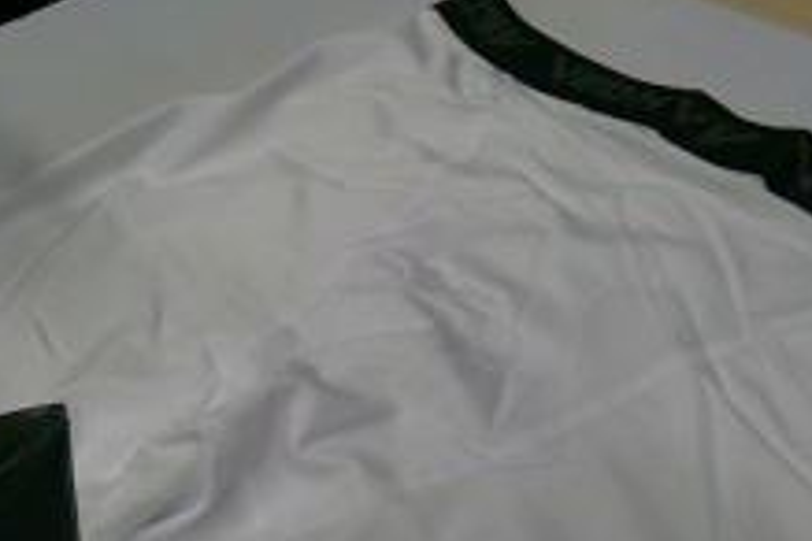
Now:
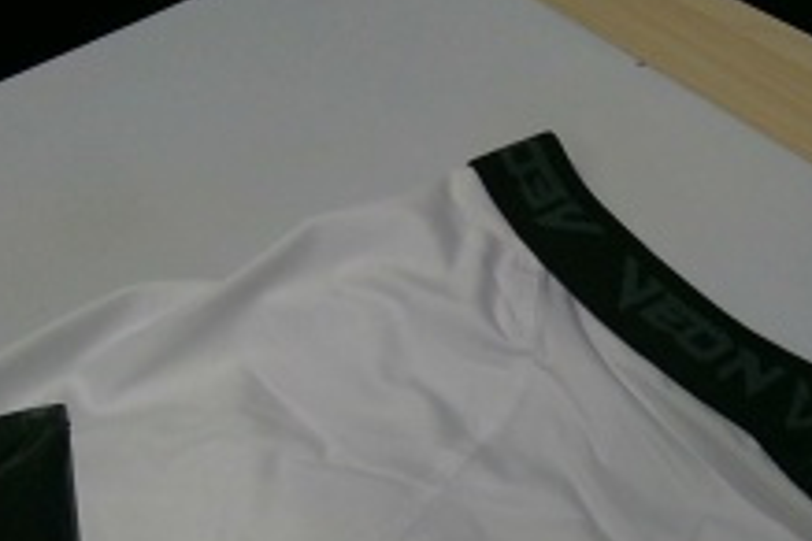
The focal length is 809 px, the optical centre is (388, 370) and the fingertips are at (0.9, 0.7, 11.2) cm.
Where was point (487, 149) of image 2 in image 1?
out of view
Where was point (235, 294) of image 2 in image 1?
[259, 101]
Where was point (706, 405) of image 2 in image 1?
[620, 118]
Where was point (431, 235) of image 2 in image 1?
[408, 50]
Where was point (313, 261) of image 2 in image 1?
[319, 74]
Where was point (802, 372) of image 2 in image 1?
[687, 94]
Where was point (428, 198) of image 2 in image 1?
[403, 26]
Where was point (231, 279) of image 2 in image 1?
[252, 91]
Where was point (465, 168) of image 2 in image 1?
[429, 9]
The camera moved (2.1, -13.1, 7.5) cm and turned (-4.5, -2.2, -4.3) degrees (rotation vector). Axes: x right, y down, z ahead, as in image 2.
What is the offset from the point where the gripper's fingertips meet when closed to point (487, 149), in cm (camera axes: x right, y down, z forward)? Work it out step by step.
Match in image 1: out of view, so can't triangulate
Estimated depth ≈ 33.3 cm
Right of the camera = (x - centre x) * depth / focal length = (487 - 388) * 33.3 / 809 = 4.1 cm
Down from the camera = (y - centre y) * depth / focal length = (149 - 370) * 33.3 / 809 = -9.1 cm
Offset = (right, down, depth) - fingertips = (4.1, -9.1, 33.3) - (0.9, 0.7, 11.2) = (3.2, -9.8, 22.1) cm
Would closing now pinch that exact spot? no
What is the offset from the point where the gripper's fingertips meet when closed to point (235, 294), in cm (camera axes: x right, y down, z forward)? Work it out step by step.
Match in image 1: (259, 101)
Lens distortion: small
Corrected for the turn = (259, 101) rotated by (4.5, 2.2, 4.3) degrees = (311, 22)
Shift in y = 22 - 294 = -272 px
Pixels from centre = 22 - 370 = -348 px
Depth = (focal length * move down - pixels from centre * move ahead) / shift = (809 * (-13.1) - (-348) * 7.5) / (-272) = (-10597.9 - (-2610)) / (-272) = -7987.9 / (-272) = 29.4 cm
Right of the camera = (x - centre x) * depth / focal length = (235 - 388) * 29.4 / 809 = -5.6 cm
Down from the camera = (y - centre y) * depth / focal length = (294 - 370) * 29.4 / 809 = -2.8 cm
Offset = (right, down, depth) - fingertips = (-5.6, -2.8, 29.4) - (0.9, 0.7, 11.2) = (-6.5, -3.5, 18.2) cm
Would closing now pinch that exact spot? no
